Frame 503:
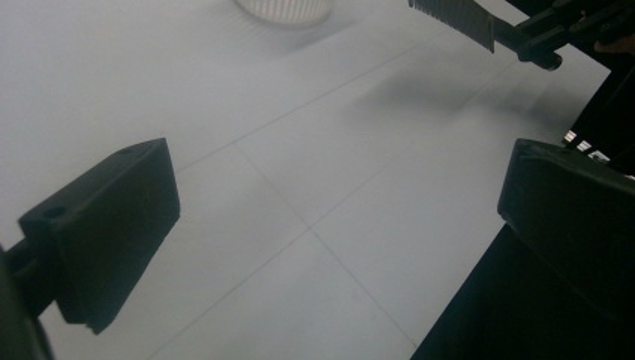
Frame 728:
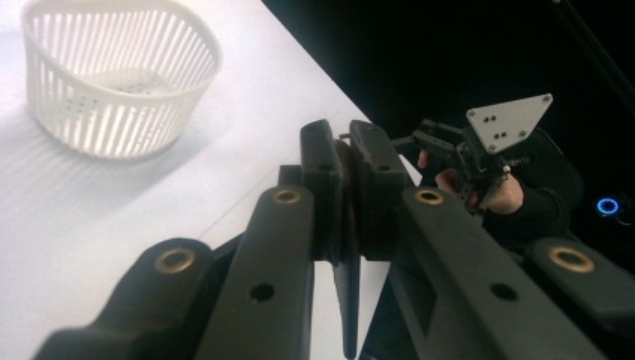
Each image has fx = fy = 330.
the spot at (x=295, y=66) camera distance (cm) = 54.2
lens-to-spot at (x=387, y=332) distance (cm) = 37.9
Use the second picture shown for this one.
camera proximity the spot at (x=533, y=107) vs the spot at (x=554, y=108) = spot at (x=533, y=107)
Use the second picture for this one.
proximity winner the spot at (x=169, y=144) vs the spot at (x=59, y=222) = spot at (x=59, y=222)
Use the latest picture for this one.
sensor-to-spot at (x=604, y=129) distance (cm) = 109.4
